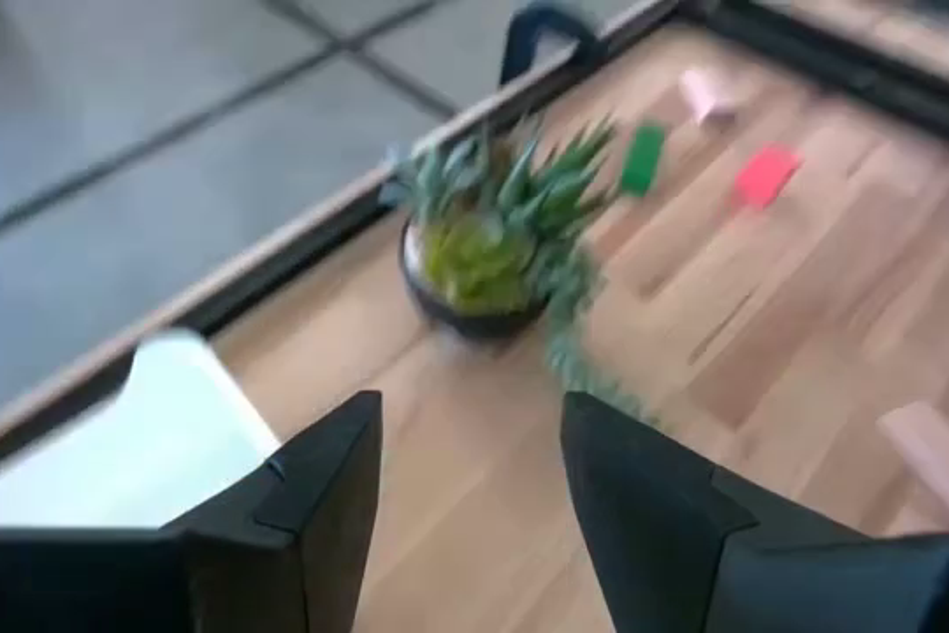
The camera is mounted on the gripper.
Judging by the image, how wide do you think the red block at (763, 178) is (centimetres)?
3.3 centimeters
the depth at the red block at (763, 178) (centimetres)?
43.9 centimeters
